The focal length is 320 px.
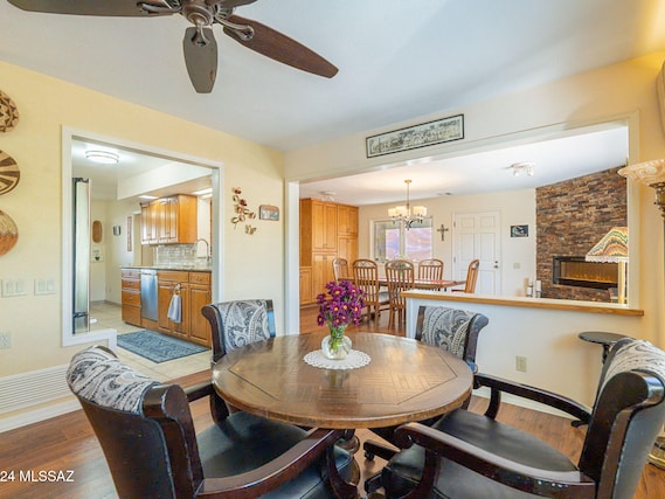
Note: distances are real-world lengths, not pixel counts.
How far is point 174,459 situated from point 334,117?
9.08ft

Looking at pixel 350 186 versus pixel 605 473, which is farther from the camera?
pixel 350 186

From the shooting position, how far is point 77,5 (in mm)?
1262

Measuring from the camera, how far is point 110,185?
232 inches

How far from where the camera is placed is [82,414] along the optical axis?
2.53 meters

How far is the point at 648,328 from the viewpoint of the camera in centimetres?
197

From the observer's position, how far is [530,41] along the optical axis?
1827mm

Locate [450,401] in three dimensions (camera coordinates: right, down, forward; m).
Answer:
(0.41, 0.52, 1.10)

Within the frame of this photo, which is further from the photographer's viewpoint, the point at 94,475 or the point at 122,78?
the point at 122,78

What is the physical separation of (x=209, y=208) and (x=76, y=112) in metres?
2.85

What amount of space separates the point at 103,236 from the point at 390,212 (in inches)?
259

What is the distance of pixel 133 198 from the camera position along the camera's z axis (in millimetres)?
5548

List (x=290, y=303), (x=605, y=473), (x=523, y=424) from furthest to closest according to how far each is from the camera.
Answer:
1. (x=290, y=303)
2. (x=523, y=424)
3. (x=605, y=473)

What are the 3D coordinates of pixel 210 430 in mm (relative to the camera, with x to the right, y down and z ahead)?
(-500, 750, 1364)

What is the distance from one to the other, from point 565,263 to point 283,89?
5253 mm

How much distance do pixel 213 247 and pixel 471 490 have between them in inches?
120

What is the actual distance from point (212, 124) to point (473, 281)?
3859mm

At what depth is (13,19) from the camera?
70.8 inches

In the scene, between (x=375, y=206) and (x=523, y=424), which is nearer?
(x=523, y=424)

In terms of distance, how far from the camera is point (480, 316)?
5.63ft

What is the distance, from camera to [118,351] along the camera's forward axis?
12.9 ft

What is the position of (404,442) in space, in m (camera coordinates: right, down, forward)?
(0.24, 0.63, 1.05)

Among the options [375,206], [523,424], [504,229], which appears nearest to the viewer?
[523,424]
